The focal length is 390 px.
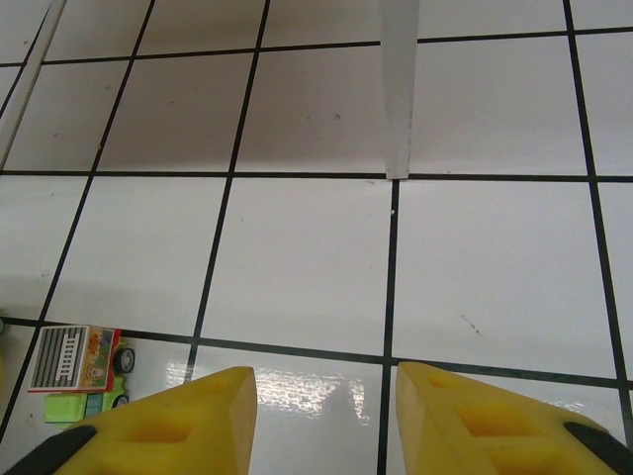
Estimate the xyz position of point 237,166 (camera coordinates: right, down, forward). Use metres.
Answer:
(-0.048, -0.046, 0.241)

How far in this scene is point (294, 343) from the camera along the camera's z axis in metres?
0.197

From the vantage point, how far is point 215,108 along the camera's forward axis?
0.262m

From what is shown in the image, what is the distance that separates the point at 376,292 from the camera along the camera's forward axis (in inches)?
7.83

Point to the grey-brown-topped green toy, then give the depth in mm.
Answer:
[79, 371], 172 mm

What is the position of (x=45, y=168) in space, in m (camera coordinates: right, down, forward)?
(-0.189, -0.051, 0.269)

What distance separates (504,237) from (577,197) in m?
0.043

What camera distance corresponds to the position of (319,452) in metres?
0.177

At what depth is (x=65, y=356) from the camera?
0.577ft

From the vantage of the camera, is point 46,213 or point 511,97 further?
point 46,213

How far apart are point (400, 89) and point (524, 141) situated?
105 mm

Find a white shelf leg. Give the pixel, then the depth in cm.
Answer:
(399, 89), 15.0 cm

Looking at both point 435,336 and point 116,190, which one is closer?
point 435,336

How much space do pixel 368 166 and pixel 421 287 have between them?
0.249 ft

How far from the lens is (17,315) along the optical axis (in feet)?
0.758

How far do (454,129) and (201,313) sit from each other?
0.578 feet

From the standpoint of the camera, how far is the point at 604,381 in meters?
0.168

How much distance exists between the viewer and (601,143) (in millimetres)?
206

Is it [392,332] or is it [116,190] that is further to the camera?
[116,190]
